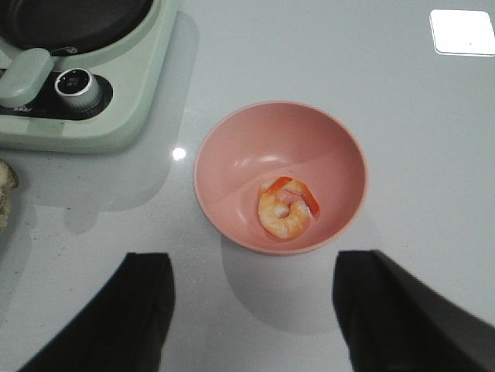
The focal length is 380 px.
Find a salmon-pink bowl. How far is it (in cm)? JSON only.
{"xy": [271, 139], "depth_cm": 34.1}
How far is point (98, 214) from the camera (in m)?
0.35
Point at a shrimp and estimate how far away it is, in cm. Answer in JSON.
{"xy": [286, 221], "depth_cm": 31.7}
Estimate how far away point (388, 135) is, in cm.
37.5
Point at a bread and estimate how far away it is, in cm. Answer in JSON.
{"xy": [12, 181], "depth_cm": 33.4}
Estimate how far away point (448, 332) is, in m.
0.07
